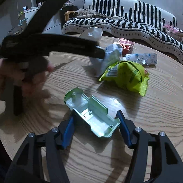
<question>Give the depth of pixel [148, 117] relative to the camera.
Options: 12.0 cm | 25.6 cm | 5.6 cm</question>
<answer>12.0 cm</answer>
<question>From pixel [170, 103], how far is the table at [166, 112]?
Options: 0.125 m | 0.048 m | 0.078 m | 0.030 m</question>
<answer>0.030 m</answer>
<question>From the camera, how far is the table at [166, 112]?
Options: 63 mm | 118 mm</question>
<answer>118 mm</answer>
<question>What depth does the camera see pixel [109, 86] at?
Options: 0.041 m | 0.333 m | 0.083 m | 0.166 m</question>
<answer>0.166 m</answer>
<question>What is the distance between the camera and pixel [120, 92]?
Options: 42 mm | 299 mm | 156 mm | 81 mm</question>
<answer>156 mm</answer>
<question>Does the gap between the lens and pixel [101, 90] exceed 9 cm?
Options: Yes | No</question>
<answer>Yes</answer>
